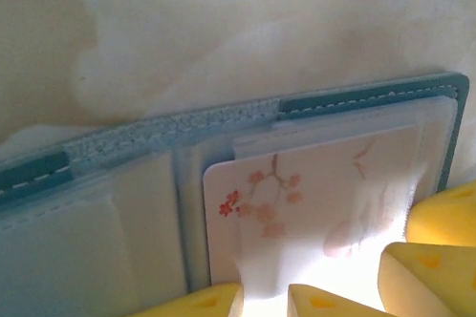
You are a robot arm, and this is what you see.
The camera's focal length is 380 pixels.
> If the credit card at x=314, y=194 were pushed sideways toward the image's nearest edge, would it go left or right?
(1) left
(2) right
(2) right
> Is the credit card at x=314, y=194 neither right of the centre nor in the exact middle of the photo?
(1) no
(2) yes
(1) no
